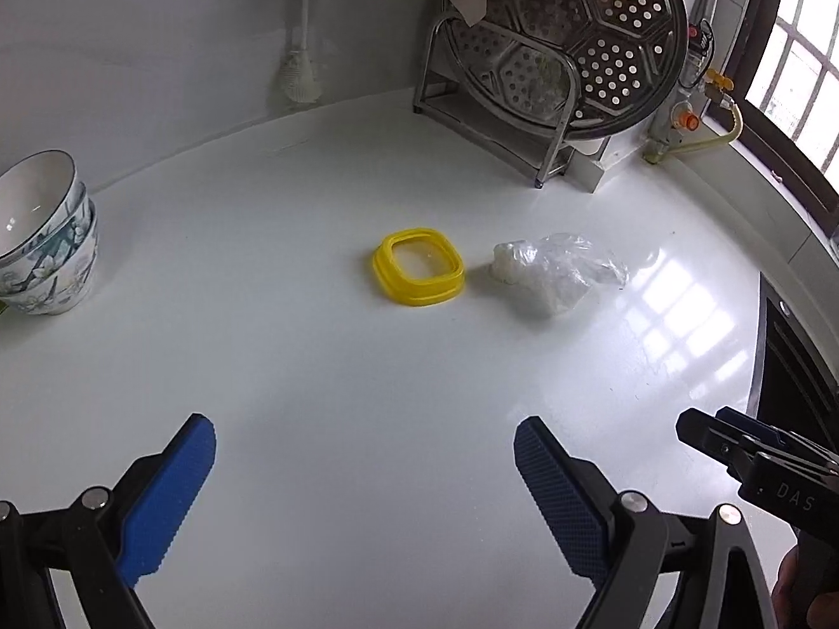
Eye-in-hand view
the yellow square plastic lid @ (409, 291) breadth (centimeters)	7.1
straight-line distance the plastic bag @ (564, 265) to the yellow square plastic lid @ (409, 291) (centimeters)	13.1
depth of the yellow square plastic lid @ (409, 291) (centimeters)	29.3
